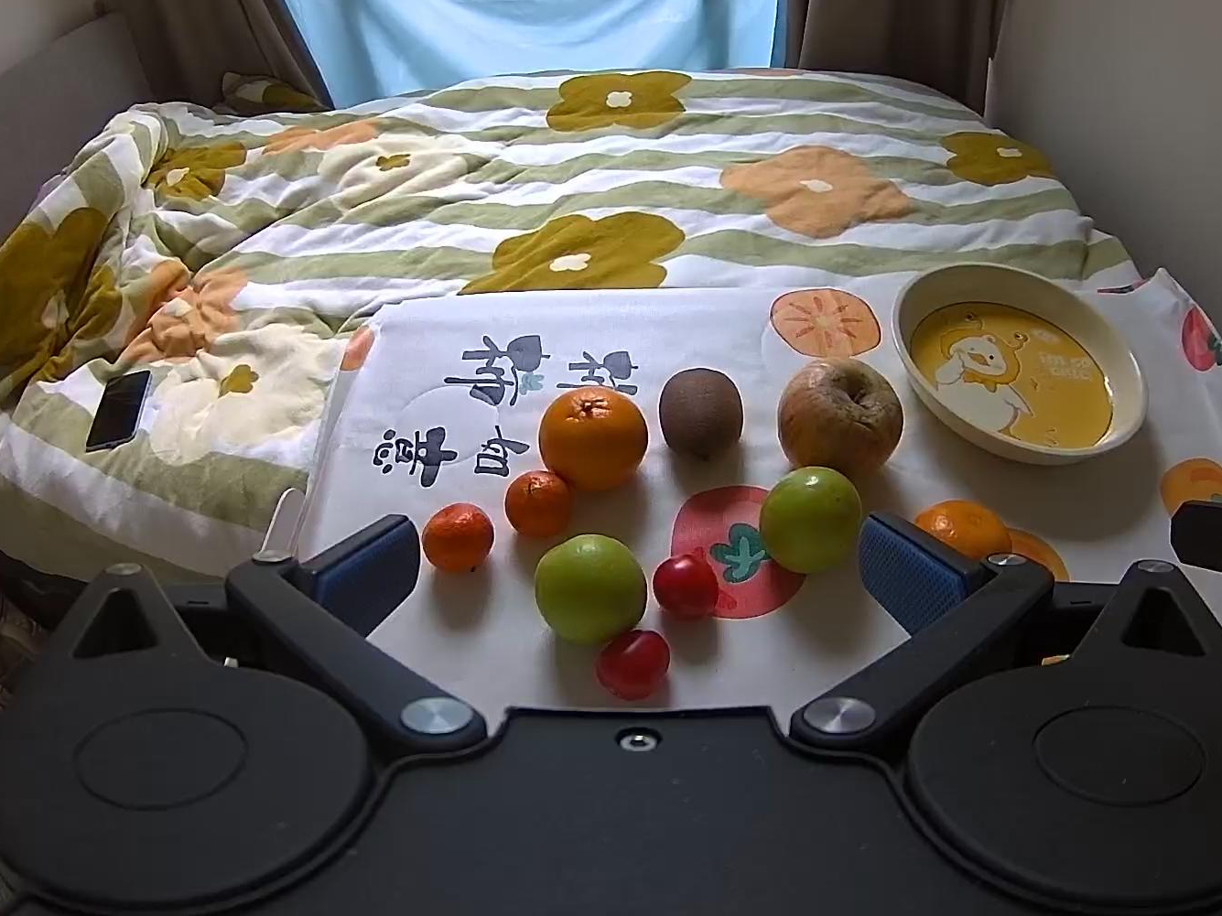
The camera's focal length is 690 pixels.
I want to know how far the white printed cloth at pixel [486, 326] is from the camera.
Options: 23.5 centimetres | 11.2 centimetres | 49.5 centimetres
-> 49.5 centimetres
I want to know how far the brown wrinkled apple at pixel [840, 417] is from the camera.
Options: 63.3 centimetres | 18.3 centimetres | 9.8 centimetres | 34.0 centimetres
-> 34.0 centimetres
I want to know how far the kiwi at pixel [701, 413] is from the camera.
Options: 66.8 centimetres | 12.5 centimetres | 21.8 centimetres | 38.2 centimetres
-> 38.2 centimetres
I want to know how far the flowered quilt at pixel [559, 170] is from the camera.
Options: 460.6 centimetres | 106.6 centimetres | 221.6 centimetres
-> 106.6 centimetres
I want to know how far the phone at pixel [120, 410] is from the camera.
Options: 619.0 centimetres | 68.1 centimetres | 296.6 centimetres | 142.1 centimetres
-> 68.1 centimetres
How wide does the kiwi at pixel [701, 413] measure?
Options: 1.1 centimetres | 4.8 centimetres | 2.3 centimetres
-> 4.8 centimetres
